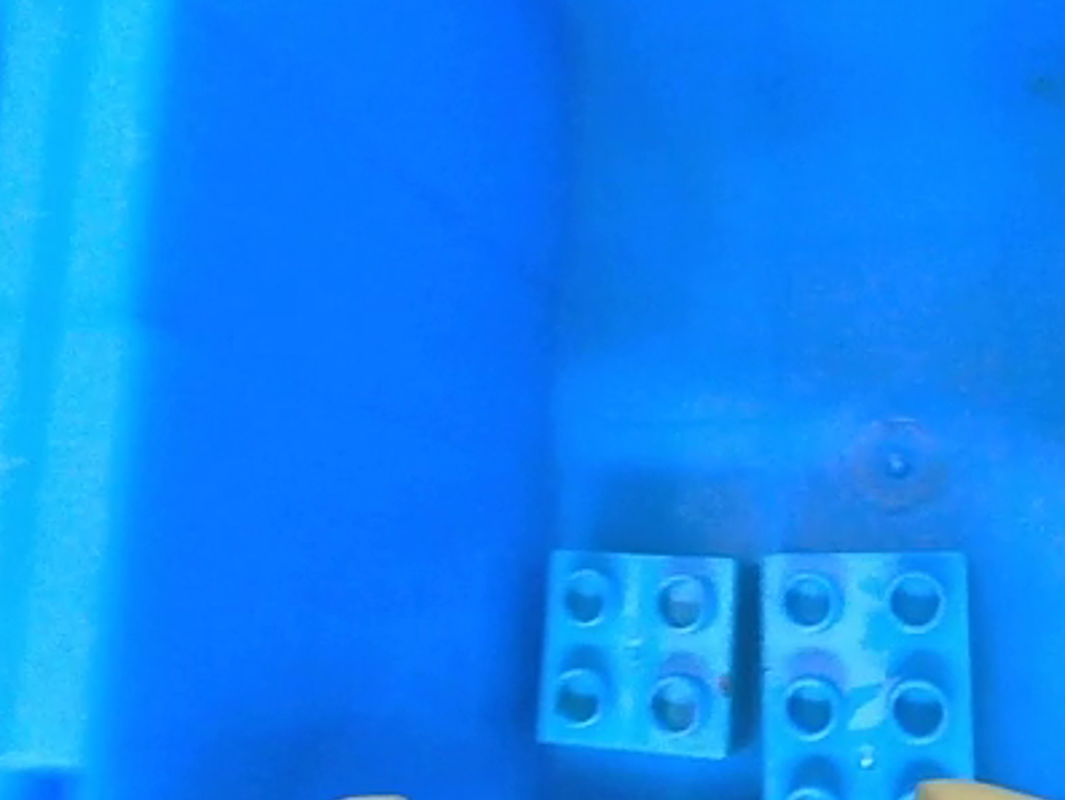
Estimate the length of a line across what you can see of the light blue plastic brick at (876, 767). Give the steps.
Real span ≈ 3.1 cm
Endpoints: (765, 767), (972, 767)
Span in pixels = 972 − 765 = 207 px
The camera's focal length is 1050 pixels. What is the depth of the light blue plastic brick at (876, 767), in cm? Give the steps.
Distance from the camera = focal length × real span / span in pixels = 1050 × 3.1 / 207 = 15.7 cm
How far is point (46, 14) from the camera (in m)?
0.107
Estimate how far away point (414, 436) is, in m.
0.149
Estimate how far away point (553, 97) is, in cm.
20.2
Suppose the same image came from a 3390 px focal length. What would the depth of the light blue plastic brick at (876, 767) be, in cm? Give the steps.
Distance from the camera = focal length × real span / span in pixels = 3390 × 3.1 / 207 = 50.8 cm
